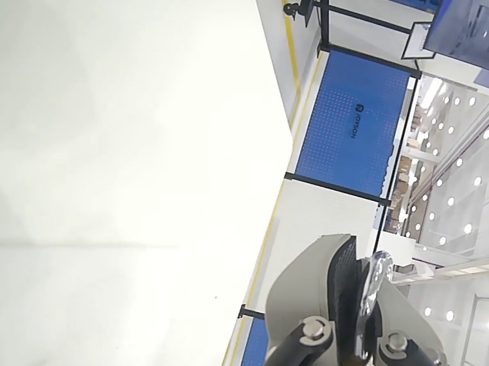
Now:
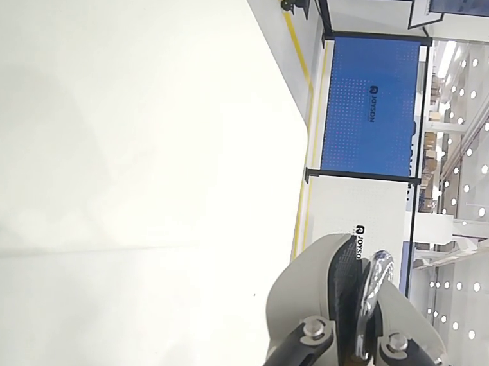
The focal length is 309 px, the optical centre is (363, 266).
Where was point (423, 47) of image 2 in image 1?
[412, 79]
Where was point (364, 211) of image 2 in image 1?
[333, 223]
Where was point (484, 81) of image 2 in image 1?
[463, 120]
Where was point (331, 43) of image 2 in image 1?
[325, 55]
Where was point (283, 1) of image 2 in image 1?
[286, 5]
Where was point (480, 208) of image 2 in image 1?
[442, 237]
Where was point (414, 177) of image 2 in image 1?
[385, 198]
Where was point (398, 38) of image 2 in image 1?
[390, 64]
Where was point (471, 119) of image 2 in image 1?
[445, 152]
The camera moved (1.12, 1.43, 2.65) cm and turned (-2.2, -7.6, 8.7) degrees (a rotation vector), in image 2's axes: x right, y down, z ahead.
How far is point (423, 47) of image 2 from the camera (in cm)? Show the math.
Same point in image 1: (412, 79)
Lens distortion: too large to triangulate
Depth by eye ≈ 312.7 cm
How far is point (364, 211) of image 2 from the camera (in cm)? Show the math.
Same point in image 1: (333, 223)
Lens distortion: small
Corrected for the turn = (333, 223) rotated by (2.2, 7.6, -8.7) degrees = (367, 213)
Shift in x = 367 − 364 = 3 px, too small to triangulate
Depth by eye ≈ 312.3 cm
